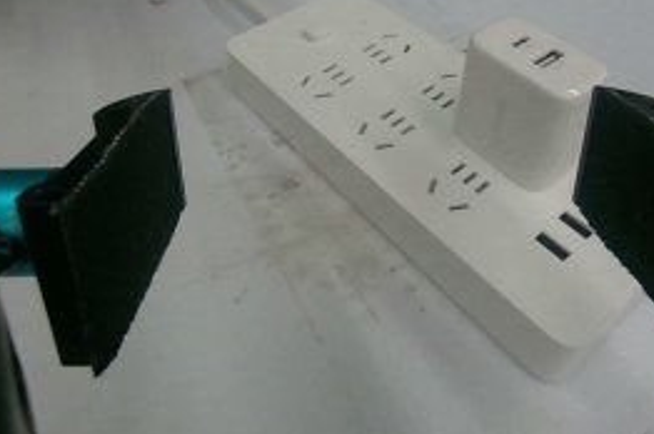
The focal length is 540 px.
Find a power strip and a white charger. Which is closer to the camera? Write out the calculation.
Power strip: at (343, 73), depth ≈ 26.2 cm
White charger: at (530, 81), depth ≈ 18.6 cm
Compare the depths: 18.6 < 26.2
Closer: white charger
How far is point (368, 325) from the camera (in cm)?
20.7
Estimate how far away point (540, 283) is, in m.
0.185
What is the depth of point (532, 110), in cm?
19.1
